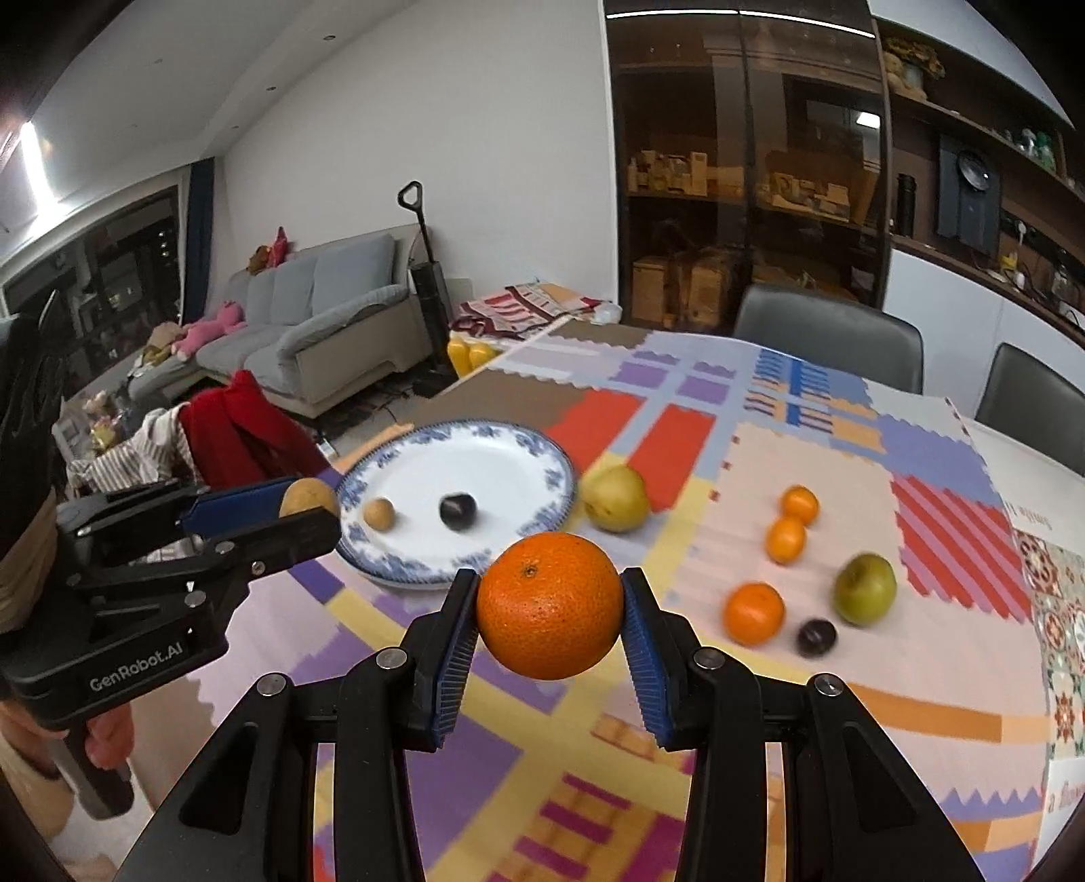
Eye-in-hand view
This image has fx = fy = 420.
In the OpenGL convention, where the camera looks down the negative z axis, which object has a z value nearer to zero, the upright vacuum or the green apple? the green apple
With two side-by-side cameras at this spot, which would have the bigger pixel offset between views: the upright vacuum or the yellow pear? the yellow pear
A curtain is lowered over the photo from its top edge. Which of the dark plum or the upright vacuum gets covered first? the upright vacuum
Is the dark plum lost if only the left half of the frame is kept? yes
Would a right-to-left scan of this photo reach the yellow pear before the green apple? no
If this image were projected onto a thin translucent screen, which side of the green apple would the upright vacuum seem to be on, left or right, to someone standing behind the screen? right
